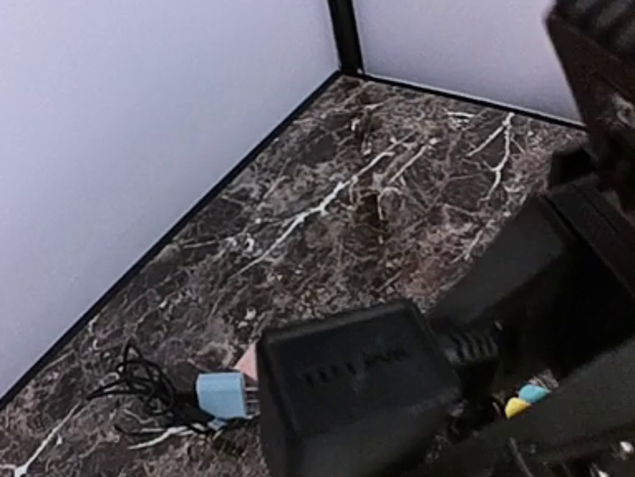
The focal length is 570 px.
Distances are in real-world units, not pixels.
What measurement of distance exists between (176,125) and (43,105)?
19.8cm

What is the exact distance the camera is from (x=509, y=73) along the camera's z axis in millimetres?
814

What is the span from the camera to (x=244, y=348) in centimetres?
58.5

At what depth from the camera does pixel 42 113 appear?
54.4cm

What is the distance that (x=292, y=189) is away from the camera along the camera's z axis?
744 mm

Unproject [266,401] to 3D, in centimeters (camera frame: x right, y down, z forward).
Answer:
(-0.9, 3.1, 10.5)

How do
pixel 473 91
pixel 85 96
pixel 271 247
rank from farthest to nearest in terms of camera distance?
pixel 473 91
pixel 271 247
pixel 85 96

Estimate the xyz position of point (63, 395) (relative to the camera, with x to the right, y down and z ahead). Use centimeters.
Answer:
(-27.8, 17.9, 57.4)

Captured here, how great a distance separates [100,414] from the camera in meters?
0.55

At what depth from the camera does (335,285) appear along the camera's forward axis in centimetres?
62.2

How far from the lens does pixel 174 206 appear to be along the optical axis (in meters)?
0.75

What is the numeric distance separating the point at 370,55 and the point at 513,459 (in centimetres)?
94.6

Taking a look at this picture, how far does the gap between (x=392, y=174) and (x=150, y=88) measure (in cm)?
32.5

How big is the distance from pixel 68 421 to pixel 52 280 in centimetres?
17.1

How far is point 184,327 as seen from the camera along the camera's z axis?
620 millimetres

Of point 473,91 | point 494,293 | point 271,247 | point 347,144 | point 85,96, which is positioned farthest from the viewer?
point 473,91

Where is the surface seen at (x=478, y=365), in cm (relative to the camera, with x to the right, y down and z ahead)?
(3.8, 3.0, 13.0)

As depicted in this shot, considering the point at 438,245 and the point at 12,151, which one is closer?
the point at 12,151

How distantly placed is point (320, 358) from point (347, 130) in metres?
0.73

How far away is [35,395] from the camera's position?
0.58 metres

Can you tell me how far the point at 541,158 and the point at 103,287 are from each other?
0.59 metres

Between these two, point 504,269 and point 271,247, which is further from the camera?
point 271,247

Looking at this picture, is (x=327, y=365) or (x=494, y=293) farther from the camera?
(x=494, y=293)
